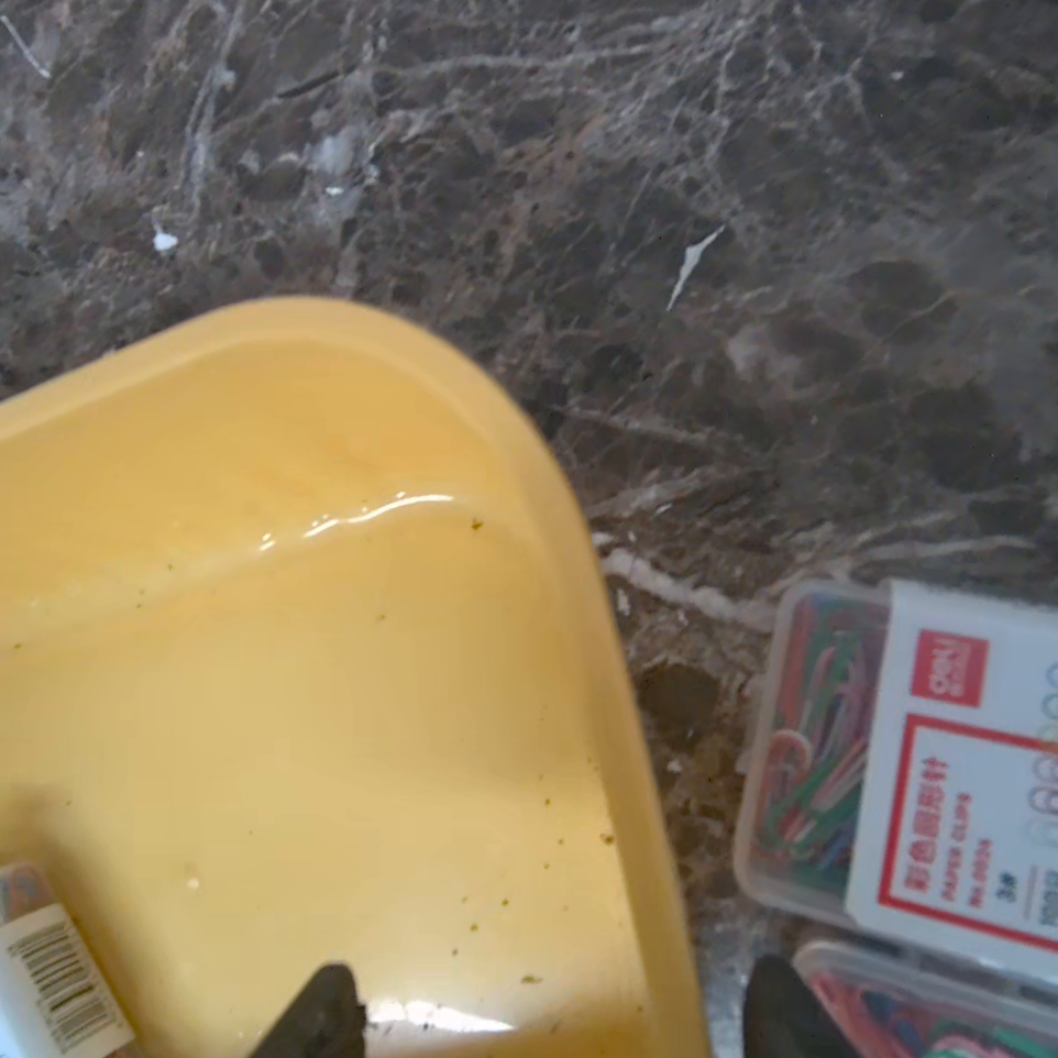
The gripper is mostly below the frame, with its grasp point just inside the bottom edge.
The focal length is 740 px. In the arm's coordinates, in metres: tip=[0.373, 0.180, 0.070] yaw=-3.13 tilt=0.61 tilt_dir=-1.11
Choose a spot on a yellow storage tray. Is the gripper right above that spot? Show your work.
Yellow storage tray: pixel (194, 636)
Where the gripper would land: (639, 878)
Gap right in the image ≈ -0.107 m
Gap up in the image ≈ 0.045 m
Image right, in the arm's axes = (cos(yaw), sin(yaw)) = (cos(-3.13), sin(-3.13)) = (-1.000, -0.012)
Image up, in the arm's axes = (-sin(yaw), cos(yaw)) = (0.012, -1.000)
Move = gap right · image right + gap up · image up = -0.107 · (-1.000, -0.012) + 0.045 · (0.012, -1.000) = (0.108, -0.044) m
Target = tip + move = (0.373, 0.180) + (0.108, -0.044) = (0.481, 0.136) m
Length of the move = √(0.108² + (-0.044)²) = 0.117 m
Lined up (within 0.02 m)? 0.117 ≥ 0.02, so no
